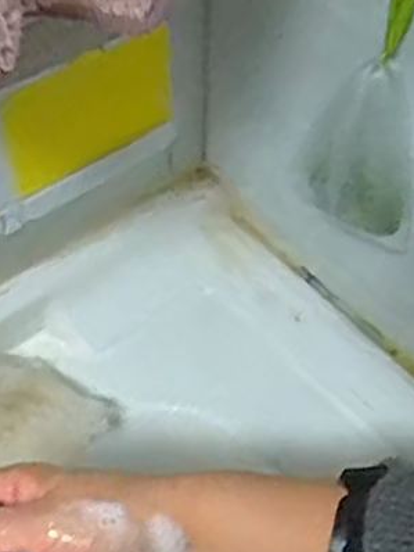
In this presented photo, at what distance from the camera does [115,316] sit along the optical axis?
0.724 meters

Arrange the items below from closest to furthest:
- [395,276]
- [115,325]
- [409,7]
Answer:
1. [409,7]
2. [395,276]
3. [115,325]

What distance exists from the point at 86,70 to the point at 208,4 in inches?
4.25

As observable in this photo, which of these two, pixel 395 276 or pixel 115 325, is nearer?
pixel 395 276

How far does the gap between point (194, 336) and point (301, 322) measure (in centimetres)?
8.6

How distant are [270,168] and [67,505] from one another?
34.7 centimetres

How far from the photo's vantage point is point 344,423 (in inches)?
26.02

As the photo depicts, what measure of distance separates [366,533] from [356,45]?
30.4 cm

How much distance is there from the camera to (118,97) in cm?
58.2

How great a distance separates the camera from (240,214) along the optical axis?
0.749m

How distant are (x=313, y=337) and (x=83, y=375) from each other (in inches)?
6.98

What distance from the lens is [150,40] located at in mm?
565

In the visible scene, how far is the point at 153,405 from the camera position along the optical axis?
668 mm

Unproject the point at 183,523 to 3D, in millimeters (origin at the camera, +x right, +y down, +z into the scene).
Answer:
(-11, 115, 417)

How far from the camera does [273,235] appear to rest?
72.7 cm

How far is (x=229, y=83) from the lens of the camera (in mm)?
654

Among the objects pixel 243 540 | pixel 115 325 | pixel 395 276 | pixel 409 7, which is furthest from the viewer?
pixel 115 325

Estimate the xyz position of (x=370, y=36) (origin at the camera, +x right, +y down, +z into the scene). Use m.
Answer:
(0.098, -0.143, 0.544)

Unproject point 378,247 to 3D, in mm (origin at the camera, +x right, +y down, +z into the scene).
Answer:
(120, -20, 625)

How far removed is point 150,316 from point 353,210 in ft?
0.732

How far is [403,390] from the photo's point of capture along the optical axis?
0.660 meters

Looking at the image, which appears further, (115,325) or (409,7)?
(115,325)
